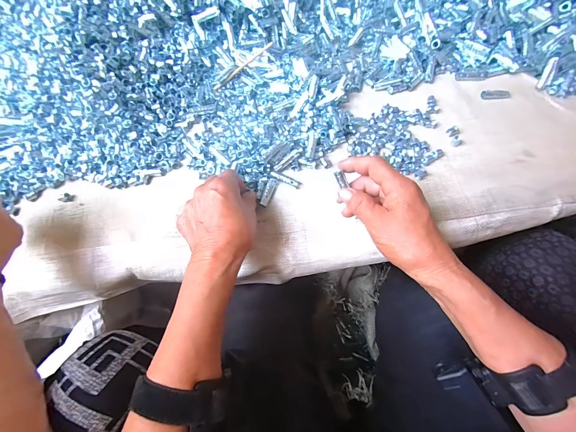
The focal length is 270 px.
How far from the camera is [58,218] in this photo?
36.5 centimetres

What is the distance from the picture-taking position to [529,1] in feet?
1.378

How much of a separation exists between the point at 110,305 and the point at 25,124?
0.289 m

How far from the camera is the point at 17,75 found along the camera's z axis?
37.6 centimetres

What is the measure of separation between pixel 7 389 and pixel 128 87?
36.7cm

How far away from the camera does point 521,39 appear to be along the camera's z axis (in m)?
0.416

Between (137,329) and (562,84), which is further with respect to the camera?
(562,84)

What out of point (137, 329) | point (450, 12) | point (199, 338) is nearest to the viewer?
point (199, 338)

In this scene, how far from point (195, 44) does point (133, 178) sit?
240 millimetres

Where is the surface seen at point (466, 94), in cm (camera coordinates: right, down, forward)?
(26.9, -18.3, 41.2)

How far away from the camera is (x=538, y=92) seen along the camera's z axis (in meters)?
0.408

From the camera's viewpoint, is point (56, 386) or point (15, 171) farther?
point (15, 171)

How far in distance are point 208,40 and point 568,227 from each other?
2.883 ft

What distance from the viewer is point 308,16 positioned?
18.60 inches

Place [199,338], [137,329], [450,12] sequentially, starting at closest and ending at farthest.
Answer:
[199,338] < [137,329] < [450,12]

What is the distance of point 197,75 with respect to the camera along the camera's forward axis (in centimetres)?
43.7

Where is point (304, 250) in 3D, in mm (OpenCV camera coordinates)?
(19, 41, 327)

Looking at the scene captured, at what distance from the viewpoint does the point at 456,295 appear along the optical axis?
0.240 metres

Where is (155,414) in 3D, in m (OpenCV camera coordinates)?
(-0.093, 0.139, 0.192)

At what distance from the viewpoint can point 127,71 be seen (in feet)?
1.302

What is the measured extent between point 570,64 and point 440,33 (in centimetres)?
18.6

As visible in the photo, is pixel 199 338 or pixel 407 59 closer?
pixel 199 338

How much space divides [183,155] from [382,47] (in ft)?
1.177
